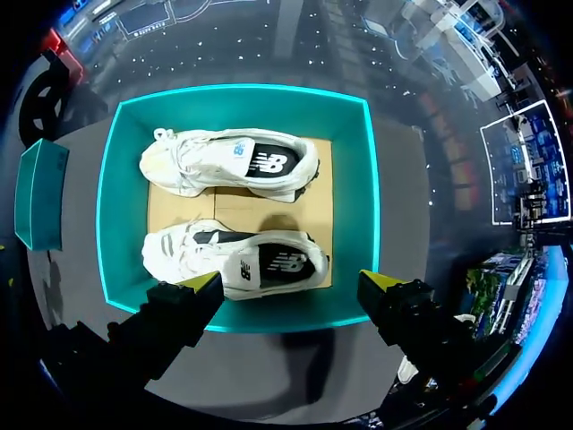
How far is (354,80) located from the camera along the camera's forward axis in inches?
15.16

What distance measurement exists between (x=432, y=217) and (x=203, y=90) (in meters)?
0.550

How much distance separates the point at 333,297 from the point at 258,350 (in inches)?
8.04

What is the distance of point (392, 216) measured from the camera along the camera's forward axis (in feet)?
1.215

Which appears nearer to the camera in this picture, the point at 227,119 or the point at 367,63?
the point at 227,119

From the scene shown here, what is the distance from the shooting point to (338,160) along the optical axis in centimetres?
31.4

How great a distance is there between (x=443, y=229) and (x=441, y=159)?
8.01 inches

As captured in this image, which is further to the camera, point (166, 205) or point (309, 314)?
point (166, 205)

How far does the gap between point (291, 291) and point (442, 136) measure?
2.026 feet

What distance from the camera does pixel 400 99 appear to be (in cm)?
40.6

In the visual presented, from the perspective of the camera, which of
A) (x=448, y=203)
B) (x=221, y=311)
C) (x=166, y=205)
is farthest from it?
(x=448, y=203)

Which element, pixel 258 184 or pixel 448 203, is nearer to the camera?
pixel 258 184

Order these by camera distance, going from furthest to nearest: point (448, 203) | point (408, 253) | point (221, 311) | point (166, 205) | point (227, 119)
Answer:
point (448, 203) → point (408, 253) → point (166, 205) → point (227, 119) → point (221, 311)

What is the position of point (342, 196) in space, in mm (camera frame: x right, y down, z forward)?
(85, -16, 302)

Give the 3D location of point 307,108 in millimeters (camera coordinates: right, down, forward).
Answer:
(24, -139, 245)

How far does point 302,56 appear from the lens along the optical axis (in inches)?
14.51

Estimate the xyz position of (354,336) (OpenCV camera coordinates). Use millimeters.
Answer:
(146, 293, 338)

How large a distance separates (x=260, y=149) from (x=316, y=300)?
0.818 ft

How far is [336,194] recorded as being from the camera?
328 millimetres

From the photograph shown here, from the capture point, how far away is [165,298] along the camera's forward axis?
6.1 centimetres

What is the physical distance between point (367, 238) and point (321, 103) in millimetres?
189

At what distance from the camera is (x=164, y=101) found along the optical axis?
19.4cm

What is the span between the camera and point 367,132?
0.217 meters
